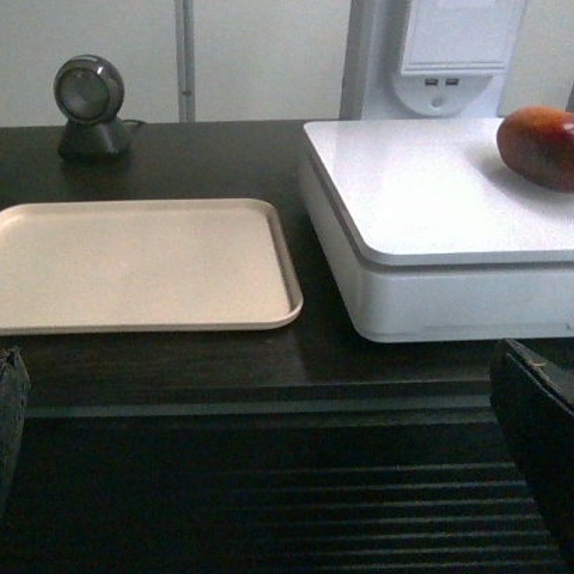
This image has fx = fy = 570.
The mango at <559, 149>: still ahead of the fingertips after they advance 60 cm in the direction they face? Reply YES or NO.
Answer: NO
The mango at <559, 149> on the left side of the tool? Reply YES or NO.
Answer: NO
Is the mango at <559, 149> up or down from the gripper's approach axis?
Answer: down
